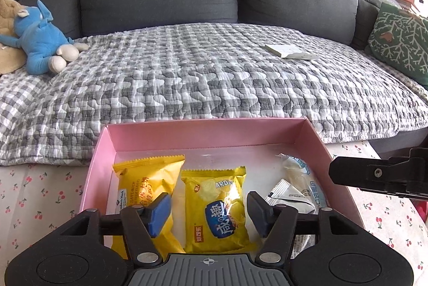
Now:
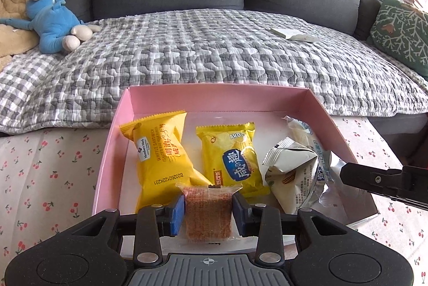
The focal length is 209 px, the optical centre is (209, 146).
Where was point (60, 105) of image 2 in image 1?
[42, 140]
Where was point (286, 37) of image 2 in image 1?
[282, 55]
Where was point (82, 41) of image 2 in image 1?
[68, 62]
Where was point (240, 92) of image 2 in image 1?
[230, 127]
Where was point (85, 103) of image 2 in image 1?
[66, 139]
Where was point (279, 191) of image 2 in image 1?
hidden
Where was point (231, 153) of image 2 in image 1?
[215, 206]
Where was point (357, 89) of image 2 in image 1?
[358, 112]
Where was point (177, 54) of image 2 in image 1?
[162, 82]
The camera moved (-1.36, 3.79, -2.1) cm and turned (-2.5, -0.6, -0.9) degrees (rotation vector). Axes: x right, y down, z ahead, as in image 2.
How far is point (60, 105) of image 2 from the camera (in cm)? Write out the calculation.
Match in image 1: (42, 140)
Lens distortion: too large to triangulate
Depth ≈ 24.9 cm
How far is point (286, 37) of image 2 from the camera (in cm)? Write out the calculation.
Match in image 1: (282, 55)
Lens distortion: too large to triangulate
Depth ≈ 36.6 cm
